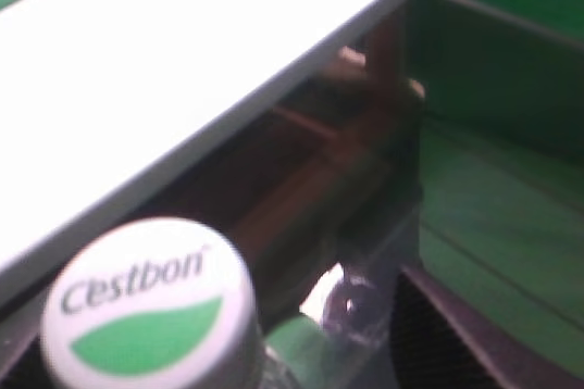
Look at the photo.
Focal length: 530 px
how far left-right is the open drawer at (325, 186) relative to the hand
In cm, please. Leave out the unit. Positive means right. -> +5.1
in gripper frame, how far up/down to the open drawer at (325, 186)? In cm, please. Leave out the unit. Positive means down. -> +5.7
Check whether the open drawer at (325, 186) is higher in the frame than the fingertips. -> yes
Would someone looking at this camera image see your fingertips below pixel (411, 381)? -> no
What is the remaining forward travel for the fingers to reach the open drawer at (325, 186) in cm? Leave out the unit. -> 20.4
